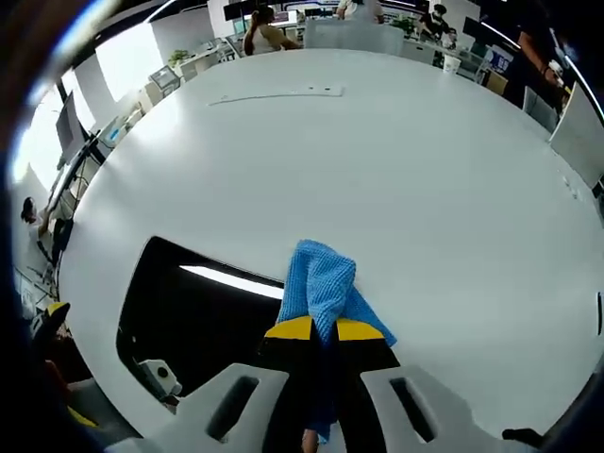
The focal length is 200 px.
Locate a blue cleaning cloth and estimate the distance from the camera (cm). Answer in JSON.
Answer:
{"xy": [322, 283], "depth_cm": 10.9}

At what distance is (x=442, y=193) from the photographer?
0.586 feet

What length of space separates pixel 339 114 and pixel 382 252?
221mm

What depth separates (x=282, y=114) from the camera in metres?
0.273

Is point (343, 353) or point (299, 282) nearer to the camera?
point (343, 353)

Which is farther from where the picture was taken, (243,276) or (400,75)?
(400,75)

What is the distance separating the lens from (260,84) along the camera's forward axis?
36.9 cm

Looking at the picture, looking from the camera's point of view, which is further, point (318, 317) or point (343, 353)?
point (318, 317)

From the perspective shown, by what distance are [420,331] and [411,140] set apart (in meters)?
0.230

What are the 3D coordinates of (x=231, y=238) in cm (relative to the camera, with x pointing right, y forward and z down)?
(-7.3, 16.8, 0.8)

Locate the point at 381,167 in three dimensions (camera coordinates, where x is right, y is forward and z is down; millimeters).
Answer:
(75, 199, -68)

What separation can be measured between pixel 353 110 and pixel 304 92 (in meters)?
0.118

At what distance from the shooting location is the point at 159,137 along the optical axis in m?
0.307

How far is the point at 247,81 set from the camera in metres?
0.398

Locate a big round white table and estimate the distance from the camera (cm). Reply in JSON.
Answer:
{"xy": [396, 169], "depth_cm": 19.7}

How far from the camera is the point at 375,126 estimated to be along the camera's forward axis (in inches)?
9.48

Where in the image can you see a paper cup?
(450,65)

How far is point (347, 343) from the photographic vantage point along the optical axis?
77 millimetres

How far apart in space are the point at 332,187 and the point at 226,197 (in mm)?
111

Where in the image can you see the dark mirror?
(198, 312)

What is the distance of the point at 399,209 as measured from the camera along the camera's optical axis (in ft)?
0.564
